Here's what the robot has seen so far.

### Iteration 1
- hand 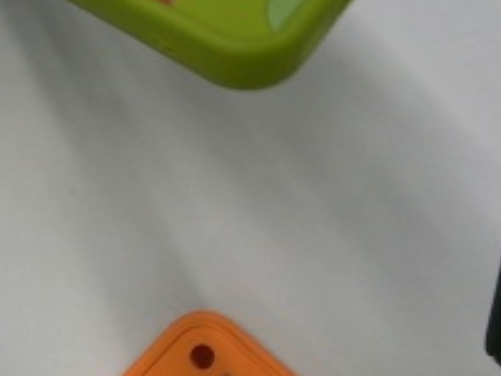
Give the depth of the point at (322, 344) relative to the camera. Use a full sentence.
The camera is separated from the point at (322, 344) by 7.2 in.
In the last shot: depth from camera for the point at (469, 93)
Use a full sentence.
From the look of it, the point at (469, 93) is 9.4 in from the camera.

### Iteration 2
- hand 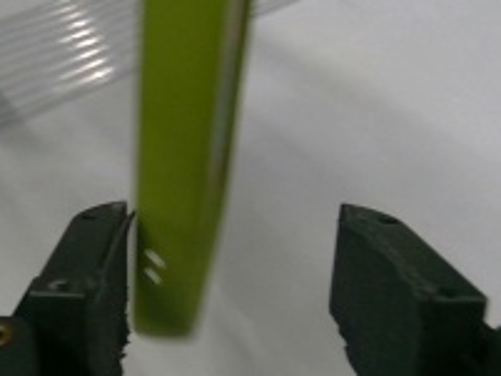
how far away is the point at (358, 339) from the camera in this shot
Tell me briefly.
The depth of the point at (358, 339) is 3.6 in.
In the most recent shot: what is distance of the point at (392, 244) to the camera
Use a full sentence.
Seen from the camera, the point at (392, 244) lies at a depth of 3.4 in.

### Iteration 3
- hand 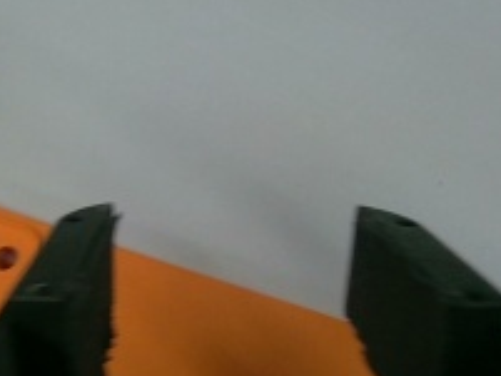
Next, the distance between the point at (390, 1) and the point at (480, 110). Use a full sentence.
The straight-line distance between the point at (390, 1) and the point at (480, 110) is 2.4 in.
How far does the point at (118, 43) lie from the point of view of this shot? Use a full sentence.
The estimated depth of the point at (118, 43) from the camera is 8.3 in.
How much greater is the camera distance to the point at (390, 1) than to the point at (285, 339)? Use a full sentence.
Along the optical axis, the point at (390, 1) is offset behind the point at (285, 339) by 3.5 in.
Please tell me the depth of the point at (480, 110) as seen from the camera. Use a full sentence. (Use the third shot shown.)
The image puts the point at (480, 110) at a depth of 7.9 in.

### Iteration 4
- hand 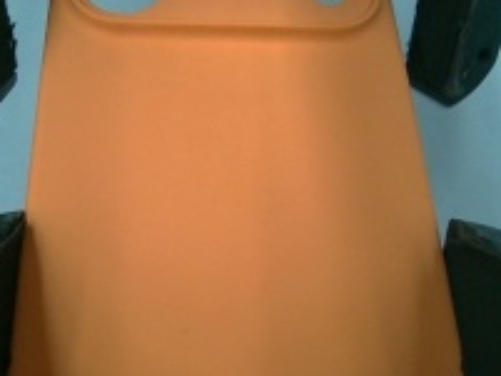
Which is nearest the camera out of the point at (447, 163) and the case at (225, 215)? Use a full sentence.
Looking at the point at (447, 163) and the case at (225, 215), the camera sits closer to the case at (225, 215).
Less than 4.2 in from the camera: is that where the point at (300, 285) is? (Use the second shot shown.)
no
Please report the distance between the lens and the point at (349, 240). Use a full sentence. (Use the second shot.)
From the look of it, the point at (349, 240) is 3.7 in from the camera.
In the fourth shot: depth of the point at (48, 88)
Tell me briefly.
The depth of the point at (48, 88) is 3.6 in.
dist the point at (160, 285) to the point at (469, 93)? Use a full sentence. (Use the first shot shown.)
The 3D distance between the point at (160, 285) and the point at (469, 93) comes to 5.9 in.
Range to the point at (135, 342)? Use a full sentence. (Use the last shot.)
In camera coordinates, the point at (135, 342) has a depth of 3.1 in.
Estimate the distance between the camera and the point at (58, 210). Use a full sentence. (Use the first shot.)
The distance from the camera to the point at (58, 210) is 8.1 in.
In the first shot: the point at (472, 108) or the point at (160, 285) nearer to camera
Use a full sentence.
Measured from the camera, the closer of the point at (472, 108) and the point at (160, 285) is the point at (160, 285).
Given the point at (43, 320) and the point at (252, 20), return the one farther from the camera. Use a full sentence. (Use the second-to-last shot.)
In terms of distance to the camera, between the point at (43, 320) and the point at (252, 20) the larger belongs to the point at (252, 20).
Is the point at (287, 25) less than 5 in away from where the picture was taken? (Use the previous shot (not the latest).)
no
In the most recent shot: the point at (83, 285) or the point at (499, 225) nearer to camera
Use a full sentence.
Of the point at (83, 285) and the point at (499, 225), nearest the camera position is the point at (83, 285).
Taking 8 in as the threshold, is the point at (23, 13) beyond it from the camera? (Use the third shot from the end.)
yes
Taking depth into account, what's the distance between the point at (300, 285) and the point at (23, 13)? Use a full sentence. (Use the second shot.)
The distance from the point at (300, 285) to the point at (23, 13) is 9.5 in.
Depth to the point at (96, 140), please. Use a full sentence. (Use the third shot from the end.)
Measured from the camera, the point at (96, 140) is 9.5 in away.
